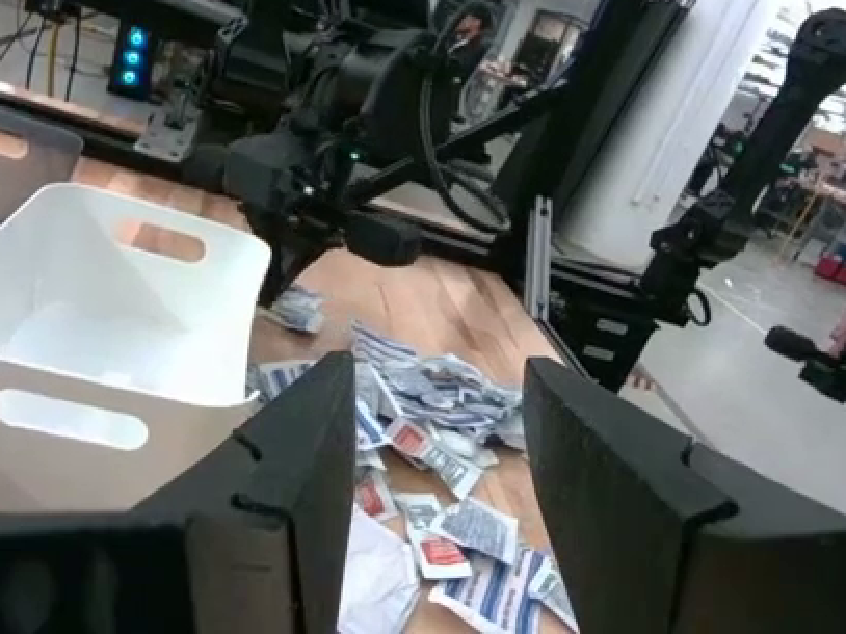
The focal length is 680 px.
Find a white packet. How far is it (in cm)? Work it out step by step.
Location: (470, 522)
Edge pixels: (443, 510), (518, 546)
Span in pixels = sqrt((518 - 443)^2 + (546 - 510)^2) = 83 px
Real span: about 4.6 cm
Distance from the camera = focal length * real span / span in pixels = 680 * 4.6 / 83 = 37.7 cm
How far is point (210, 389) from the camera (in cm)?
40.4
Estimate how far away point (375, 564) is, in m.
0.327
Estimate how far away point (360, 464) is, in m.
0.381
